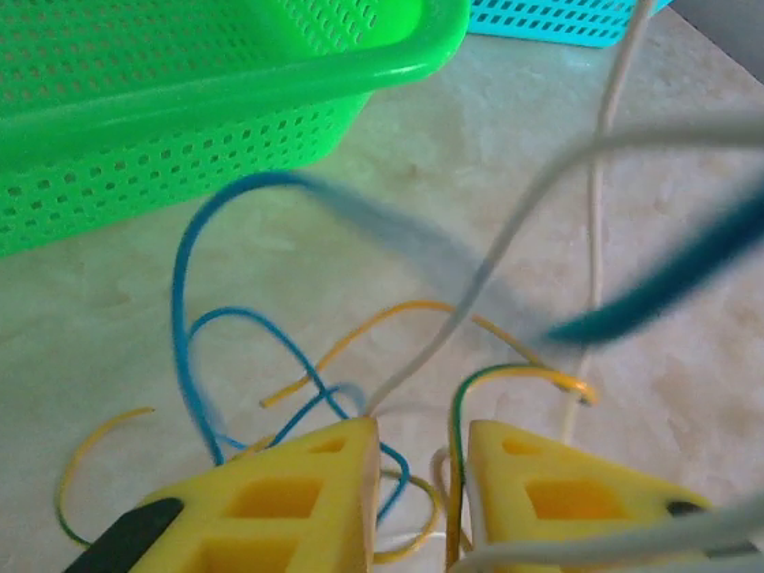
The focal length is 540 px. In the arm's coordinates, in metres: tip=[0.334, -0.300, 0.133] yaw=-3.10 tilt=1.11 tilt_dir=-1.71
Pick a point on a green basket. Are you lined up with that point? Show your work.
Green basket: pixel (178, 55)
Going straight down, the gripper lands at: (306, 535)
Error right in the image ~ -0.095 m
Error up in the image ~ 0.211 m
Image right, in the arm's axes = (cos(yaw), sin(yaw)) = (cos(-3.10), sin(-3.10)) = (-0.999, -0.042)
Image up, in the arm's axes = (-sin(yaw), cos(yaw)) = (0.042, -0.999)
Move = error right * image right + error up * image up = -0.095 * (-0.999, -0.042) + 0.211 * (0.042, -0.999) = (0.104, -0.207) m
Target = tip + move = (0.334, -0.300) + (0.104, -0.207) = (0.438, -0.507) m
Distance to move = sqrt(0.104**2 + (-0.207)**2) = 0.232 m
Lined up (within 0.02 m)? 0.232 >= 0.02, so no
